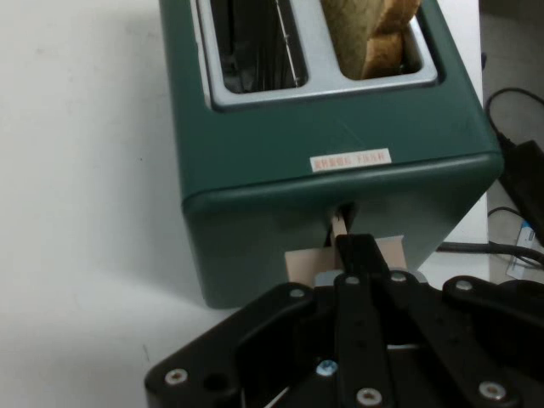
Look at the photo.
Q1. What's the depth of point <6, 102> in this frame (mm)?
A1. Depth: 388 mm.

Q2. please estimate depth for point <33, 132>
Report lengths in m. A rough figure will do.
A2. Close to 0.38 m.

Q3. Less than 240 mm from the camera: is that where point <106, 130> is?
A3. no

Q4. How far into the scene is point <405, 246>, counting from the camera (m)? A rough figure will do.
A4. About 0.26 m.

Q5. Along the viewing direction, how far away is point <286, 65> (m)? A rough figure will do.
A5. 0.26 m.

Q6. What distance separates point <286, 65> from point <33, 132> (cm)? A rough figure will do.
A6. Roughly 22 cm.

